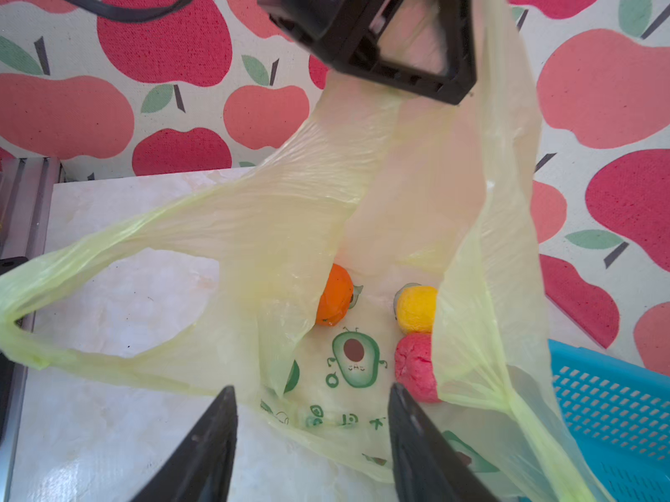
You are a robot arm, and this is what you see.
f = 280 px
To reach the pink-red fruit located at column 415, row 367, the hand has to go right.
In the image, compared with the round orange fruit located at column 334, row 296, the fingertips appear lower.
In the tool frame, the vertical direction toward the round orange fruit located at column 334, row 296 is down.
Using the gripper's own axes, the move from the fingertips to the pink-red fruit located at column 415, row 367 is 0.11 m to the right, 0.16 m down and 0.14 m forward.
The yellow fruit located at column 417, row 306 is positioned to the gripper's right.
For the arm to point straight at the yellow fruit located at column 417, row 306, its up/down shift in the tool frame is 0.13 m down.
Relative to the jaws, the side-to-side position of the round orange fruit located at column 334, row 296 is 0.03 m to the right.
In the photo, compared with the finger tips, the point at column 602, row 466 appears lower.
